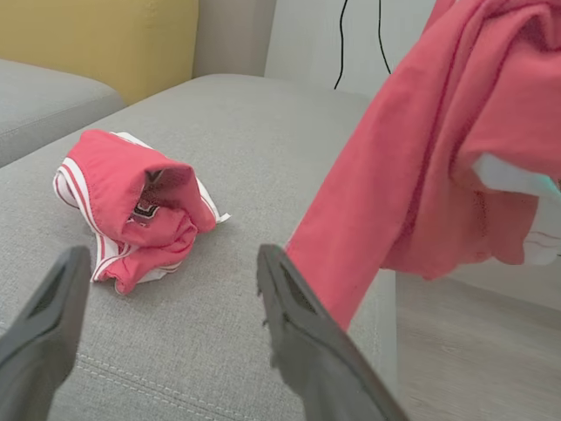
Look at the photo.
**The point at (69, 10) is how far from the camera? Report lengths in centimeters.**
103.8

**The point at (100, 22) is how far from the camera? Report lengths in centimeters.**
103.5

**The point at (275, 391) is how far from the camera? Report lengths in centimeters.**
33.7

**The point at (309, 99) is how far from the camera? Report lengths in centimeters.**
106.7

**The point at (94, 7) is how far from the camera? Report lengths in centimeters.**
102.2

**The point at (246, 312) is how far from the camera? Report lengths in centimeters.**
38.2

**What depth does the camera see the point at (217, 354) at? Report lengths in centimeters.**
34.6

